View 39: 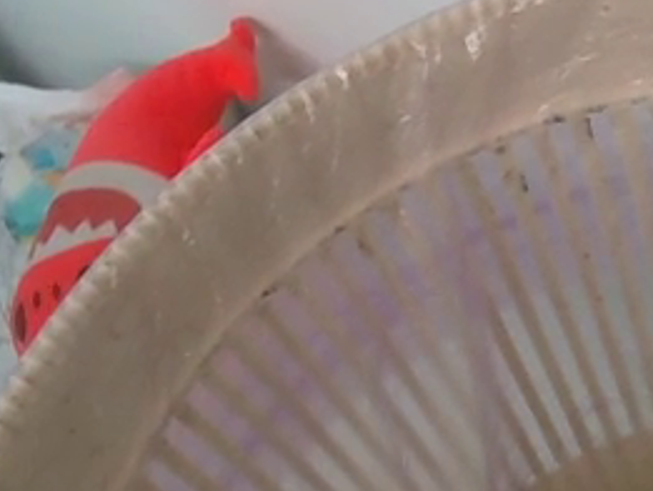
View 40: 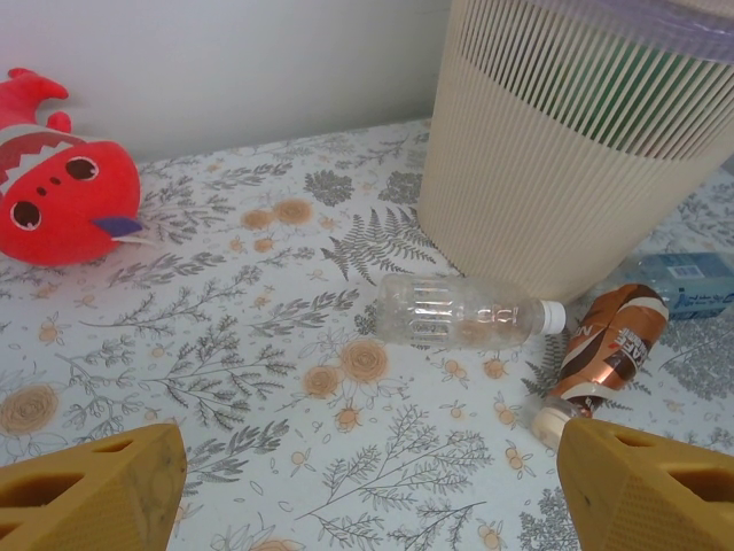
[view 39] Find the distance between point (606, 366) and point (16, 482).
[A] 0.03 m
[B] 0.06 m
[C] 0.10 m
[C] 0.10 m
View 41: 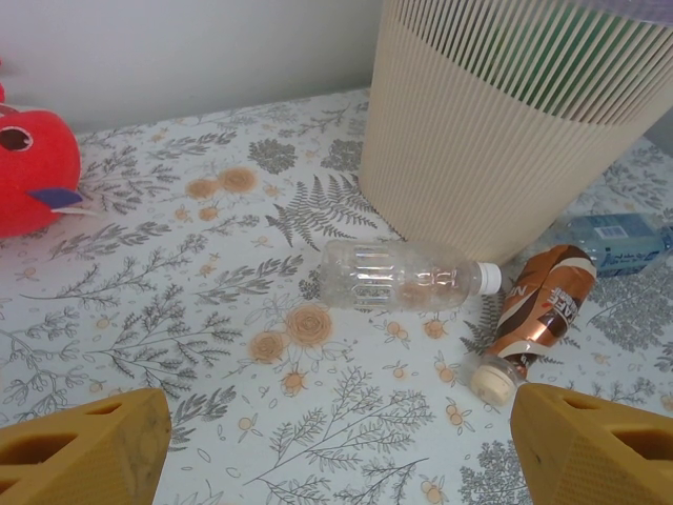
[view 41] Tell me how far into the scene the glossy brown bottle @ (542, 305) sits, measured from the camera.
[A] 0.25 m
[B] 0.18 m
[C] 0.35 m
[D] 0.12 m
[C] 0.35 m
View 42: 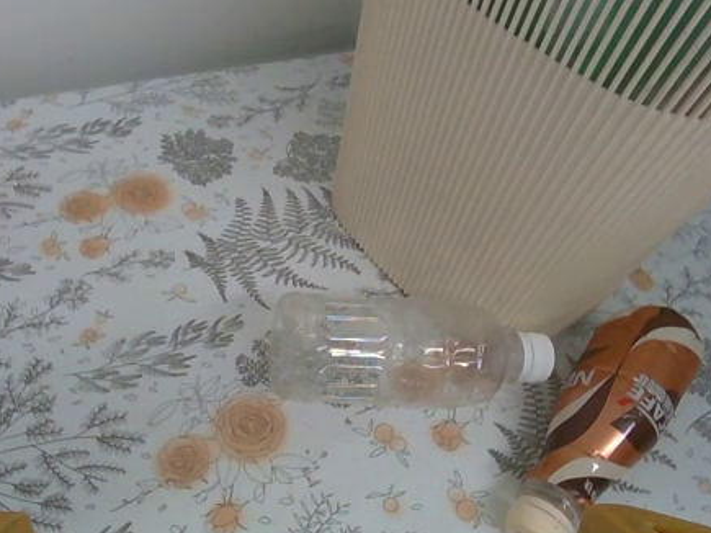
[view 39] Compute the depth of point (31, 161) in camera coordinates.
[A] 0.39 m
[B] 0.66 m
[B] 0.66 m
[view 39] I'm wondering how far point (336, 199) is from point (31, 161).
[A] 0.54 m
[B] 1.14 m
[A] 0.54 m
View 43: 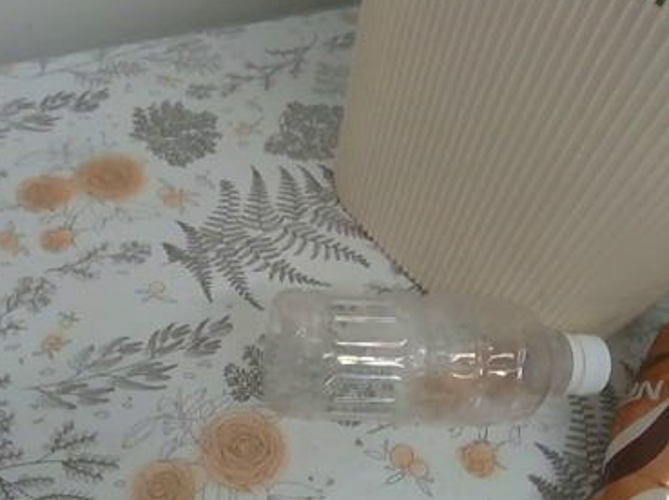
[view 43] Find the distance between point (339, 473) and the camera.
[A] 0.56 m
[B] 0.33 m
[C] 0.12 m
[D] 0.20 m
[B] 0.33 m
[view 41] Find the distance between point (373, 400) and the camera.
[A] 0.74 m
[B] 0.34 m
[B] 0.34 m
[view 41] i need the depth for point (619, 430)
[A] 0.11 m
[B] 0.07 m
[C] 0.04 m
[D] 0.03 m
[B] 0.07 m
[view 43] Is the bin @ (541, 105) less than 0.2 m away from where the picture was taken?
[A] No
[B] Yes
[A] No
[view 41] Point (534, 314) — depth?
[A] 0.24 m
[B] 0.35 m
[B] 0.35 m
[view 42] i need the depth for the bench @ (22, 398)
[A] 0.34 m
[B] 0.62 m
[A] 0.34 m
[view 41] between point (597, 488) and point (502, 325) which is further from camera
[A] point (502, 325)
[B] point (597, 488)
[A] point (502, 325)
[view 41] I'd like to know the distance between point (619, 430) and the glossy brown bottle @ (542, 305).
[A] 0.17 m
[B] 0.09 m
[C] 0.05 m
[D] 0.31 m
[D] 0.31 m
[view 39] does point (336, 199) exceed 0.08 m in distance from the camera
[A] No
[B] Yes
[B] Yes
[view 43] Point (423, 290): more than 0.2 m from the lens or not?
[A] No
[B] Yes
[B] Yes
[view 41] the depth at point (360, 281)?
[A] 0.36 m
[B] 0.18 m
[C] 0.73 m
[A] 0.36 m
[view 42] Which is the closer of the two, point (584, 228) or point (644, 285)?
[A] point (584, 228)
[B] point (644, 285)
[A] point (584, 228)
